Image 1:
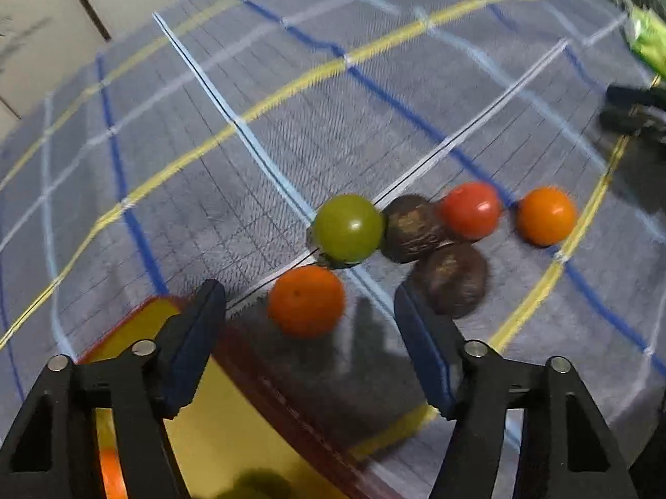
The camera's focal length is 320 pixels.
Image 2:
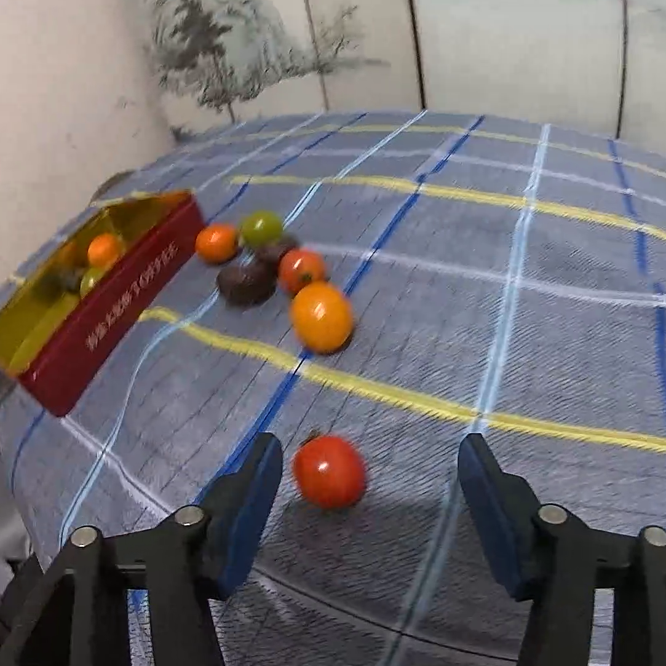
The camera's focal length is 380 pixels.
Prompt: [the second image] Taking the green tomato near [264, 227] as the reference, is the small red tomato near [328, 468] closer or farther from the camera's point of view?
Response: closer

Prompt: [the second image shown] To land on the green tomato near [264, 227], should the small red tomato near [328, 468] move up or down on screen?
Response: up

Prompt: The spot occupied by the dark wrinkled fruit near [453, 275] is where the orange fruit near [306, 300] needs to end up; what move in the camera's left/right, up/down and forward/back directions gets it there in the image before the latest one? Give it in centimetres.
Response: right by 7, then up by 1, then back by 0

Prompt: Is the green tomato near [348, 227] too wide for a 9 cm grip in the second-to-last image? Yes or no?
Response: No.

